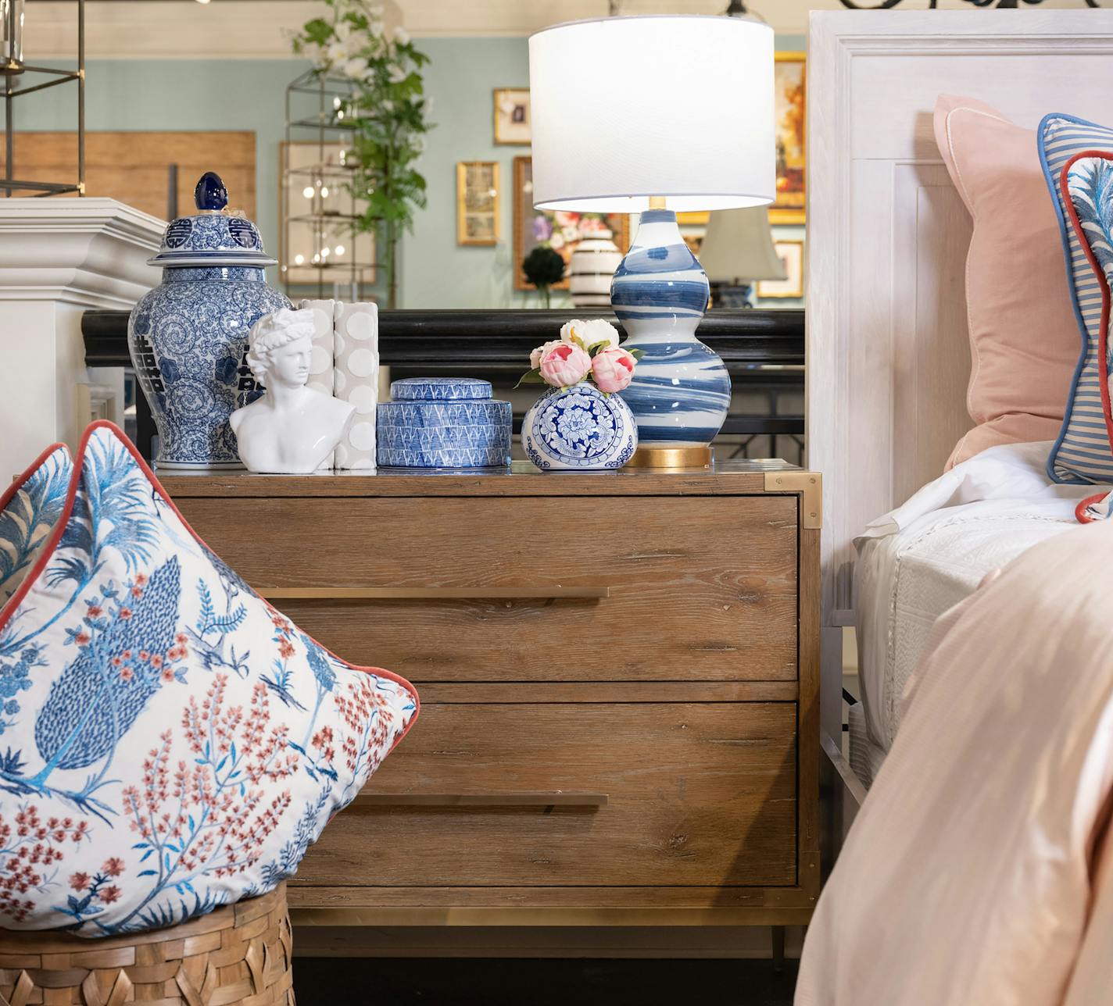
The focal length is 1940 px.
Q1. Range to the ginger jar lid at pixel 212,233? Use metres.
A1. 3.02 m or so.

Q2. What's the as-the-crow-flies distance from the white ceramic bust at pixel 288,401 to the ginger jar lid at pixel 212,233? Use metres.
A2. I get 0.31 m.

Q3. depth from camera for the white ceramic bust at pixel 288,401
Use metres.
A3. I'd say 2.91 m.

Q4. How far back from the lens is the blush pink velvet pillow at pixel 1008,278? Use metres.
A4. The camera is 3.16 m from the blush pink velvet pillow at pixel 1008,278.

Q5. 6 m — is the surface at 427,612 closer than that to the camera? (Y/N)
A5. Y

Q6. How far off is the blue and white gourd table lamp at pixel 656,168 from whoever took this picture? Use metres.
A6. Roughly 3.02 m from the viewpoint.

